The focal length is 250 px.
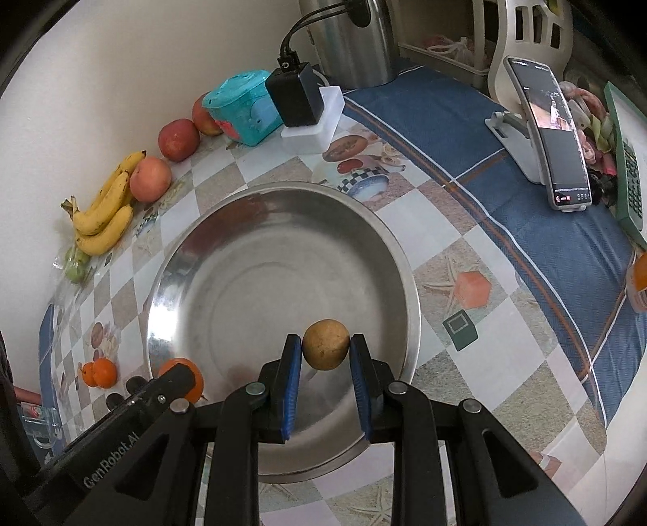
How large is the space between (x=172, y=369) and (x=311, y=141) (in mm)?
248

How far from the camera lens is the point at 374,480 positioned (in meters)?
0.132

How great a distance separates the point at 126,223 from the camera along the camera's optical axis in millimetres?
309

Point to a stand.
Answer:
(529,149)

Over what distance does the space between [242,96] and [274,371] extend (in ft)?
0.944

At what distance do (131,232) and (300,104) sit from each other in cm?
32.1

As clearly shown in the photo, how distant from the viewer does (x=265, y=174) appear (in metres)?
0.262

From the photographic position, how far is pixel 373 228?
16.5 centimetres

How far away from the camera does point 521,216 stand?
0.169 metres

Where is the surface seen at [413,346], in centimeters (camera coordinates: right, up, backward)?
(5.2, -3.9, -13.2)

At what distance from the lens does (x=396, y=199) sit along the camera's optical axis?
20.7cm

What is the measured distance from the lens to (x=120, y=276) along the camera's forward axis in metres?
0.279

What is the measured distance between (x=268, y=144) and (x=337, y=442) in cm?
32.7

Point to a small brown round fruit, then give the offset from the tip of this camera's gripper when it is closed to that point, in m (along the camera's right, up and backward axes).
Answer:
(325, 344), offset (0.001, 0.003, 0.008)

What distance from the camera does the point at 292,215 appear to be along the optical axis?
21.3 cm

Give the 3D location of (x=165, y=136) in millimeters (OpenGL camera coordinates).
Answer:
(-255, 230, -296)

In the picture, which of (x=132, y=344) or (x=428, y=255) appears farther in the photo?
(x=132, y=344)

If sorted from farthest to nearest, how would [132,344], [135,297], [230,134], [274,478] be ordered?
[230,134], [135,297], [132,344], [274,478]

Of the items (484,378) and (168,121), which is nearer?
(484,378)
